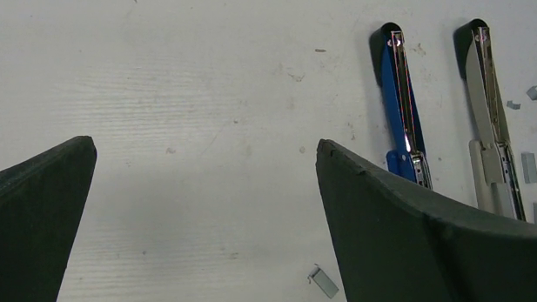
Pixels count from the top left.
distance from fingertips to the silver stapler at (490,115)	0.407 m
